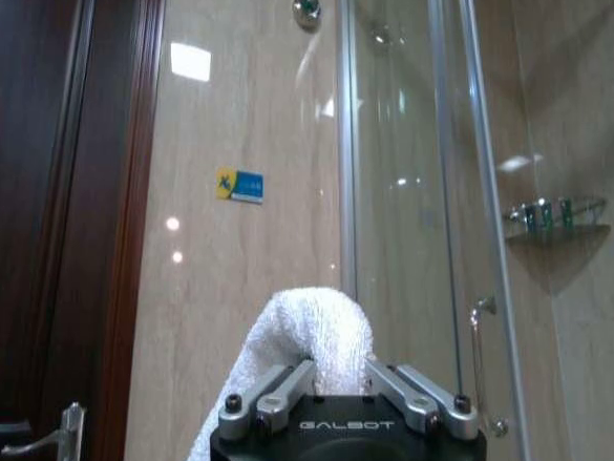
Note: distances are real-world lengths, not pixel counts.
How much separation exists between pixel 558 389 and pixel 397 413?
4.536ft

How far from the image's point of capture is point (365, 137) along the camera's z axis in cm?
104.7

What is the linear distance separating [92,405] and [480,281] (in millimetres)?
850

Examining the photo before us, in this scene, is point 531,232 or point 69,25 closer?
point 69,25

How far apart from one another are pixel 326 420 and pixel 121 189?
2.723ft

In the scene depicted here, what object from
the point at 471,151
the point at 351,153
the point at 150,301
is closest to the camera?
the point at 471,151

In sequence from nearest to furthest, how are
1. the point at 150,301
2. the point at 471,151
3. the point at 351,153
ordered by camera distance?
the point at 471,151, the point at 150,301, the point at 351,153

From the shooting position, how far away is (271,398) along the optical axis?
12.9cm

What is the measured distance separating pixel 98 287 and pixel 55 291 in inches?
3.45

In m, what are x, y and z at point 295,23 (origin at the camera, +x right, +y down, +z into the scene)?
(-0.035, -0.486, 1.087)

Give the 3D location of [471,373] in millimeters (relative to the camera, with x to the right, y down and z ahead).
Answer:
(268, 173, 540)

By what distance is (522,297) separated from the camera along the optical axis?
1191 millimetres

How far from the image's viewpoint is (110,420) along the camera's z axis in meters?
0.701

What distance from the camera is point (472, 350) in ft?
1.776

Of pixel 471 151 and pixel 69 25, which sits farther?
pixel 69 25

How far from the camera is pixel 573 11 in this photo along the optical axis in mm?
1258

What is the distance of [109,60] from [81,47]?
71mm

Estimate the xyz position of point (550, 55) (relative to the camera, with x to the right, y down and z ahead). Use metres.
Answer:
(0.964, -0.520, 1.328)

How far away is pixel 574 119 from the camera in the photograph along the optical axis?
1.226 meters

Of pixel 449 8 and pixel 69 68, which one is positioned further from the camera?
pixel 69 68

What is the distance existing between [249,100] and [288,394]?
3.021 ft

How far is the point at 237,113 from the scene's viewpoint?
96.4cm

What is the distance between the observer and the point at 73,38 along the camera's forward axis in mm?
951
